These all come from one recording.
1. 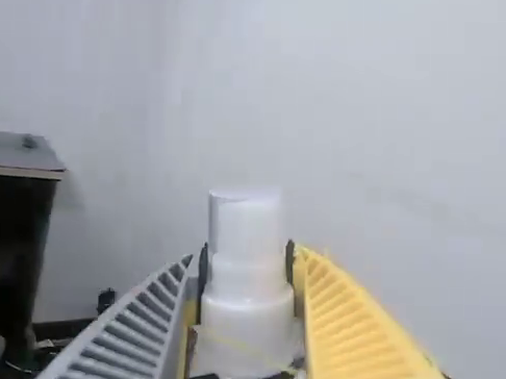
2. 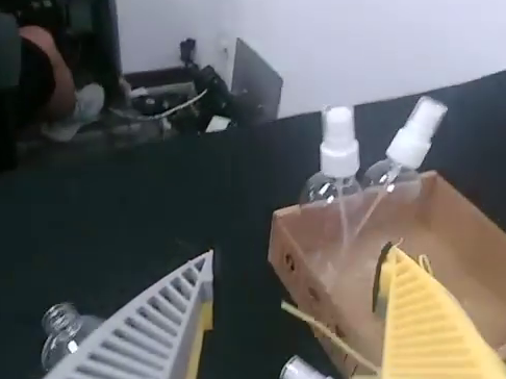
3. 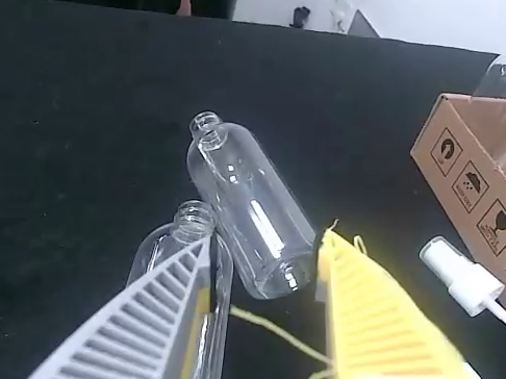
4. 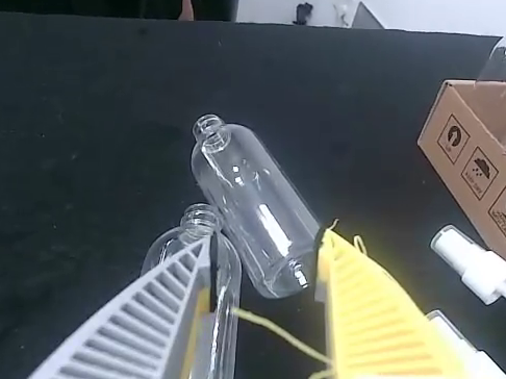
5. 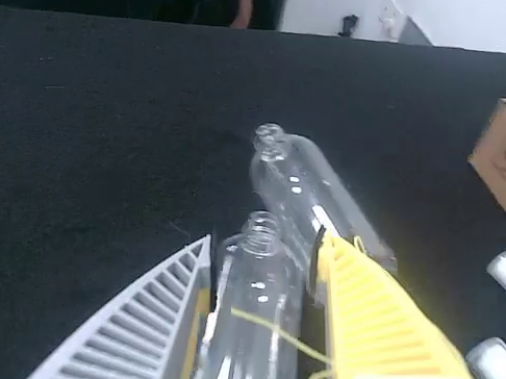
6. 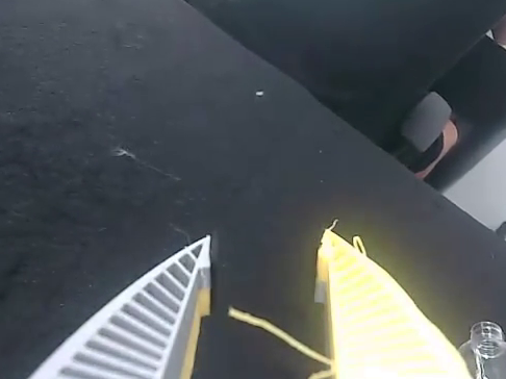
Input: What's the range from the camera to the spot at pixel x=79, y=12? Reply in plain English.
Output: From the lens, the spot at pixel x=79, y=12 is about 0.359 meters away.
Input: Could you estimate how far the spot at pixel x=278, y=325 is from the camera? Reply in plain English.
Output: By my estimate, the spot at pixel x=278, y=325 is 0.255 meters from the camera.
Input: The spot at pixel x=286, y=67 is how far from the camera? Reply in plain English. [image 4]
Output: The range from the camera to the spot at pixel x=286, y=67 is 0.377 meters.
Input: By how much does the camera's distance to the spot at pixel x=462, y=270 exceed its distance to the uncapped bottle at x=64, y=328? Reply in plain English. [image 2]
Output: Depth-wise, the spot at pixel x=462, y=270 exceeds the uncapped bottle at x=64, y=328 by 0.114 meters.
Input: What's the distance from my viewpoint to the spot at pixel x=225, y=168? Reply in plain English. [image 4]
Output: Along the camera's viewing axis, the spot at pixel x=225, y=168 is 0.236 meters out.
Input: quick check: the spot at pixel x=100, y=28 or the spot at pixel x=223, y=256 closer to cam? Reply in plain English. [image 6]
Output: Between the spot at pixel x=223, y=256 and the spot at pixel x=100, y=28, the nearer to the camera turns out to be the spot at pixel x=223, y=256.
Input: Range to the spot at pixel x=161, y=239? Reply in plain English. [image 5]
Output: Seen from the camera, the spot at pixel x=161, y=239 lies at a depth of 0.244 meters.
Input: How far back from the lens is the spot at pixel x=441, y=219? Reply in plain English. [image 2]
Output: Along the camera's viewing axis, the spot at pixel x=441, y=219 is 0.399 meters out.
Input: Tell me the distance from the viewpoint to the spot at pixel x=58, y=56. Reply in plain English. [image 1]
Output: By my estimate, the spot at pixel x=58, y=56 is 0.759 meters from the camera.
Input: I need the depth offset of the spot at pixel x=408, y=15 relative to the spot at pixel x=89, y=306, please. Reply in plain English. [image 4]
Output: From the viewpoint, the spot at pixel x=408, y=15 is farther than the spot at pixel x=89, y=306 by approximately 0.948 meters.
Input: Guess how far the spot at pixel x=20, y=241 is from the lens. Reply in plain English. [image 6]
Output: The camera is separated from the spot at pixel x=20, y=241 by 0.223 meters.
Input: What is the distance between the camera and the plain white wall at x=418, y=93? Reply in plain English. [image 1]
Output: The camera is separated from the plain white wall at x=418, y=93 by 0.464 meters.
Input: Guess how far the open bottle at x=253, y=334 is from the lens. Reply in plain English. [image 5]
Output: By my estimate, the open bottle at x=253, y=334 is 0.205 meters from the camera.
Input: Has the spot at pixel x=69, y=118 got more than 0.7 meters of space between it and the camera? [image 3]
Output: No.
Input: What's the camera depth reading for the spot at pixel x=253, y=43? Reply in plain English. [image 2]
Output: Seen from the camera, the spot at pixel x=253, y=43 lies at a depth of 1.317 meters.
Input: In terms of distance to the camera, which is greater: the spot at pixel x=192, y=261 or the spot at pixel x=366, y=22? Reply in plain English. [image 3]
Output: Seen from the camera, of the spot at pixel x=192, y=261 and the spot at pixel x=366, y=22 the further one is the spot at pixel x=366, y=22.
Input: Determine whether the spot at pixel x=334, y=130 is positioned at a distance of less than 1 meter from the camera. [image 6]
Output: Yes.
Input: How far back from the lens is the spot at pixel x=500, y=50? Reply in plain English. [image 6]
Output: From the lens, the spot at pixel x=500, y=50 is about 1.467 meters away.
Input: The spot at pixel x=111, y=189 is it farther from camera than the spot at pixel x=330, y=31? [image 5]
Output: No.
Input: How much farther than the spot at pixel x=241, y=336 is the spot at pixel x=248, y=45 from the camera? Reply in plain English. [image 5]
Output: The spot at pixel x=248, y=45 sits deeper in the scene than the spot at pixel x=241, y=336, by 0.194 meters.
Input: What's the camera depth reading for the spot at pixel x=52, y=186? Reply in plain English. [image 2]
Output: Along the camera's viewing axis, the spot at pixel x=52, y=186 is 0.396 meters out.
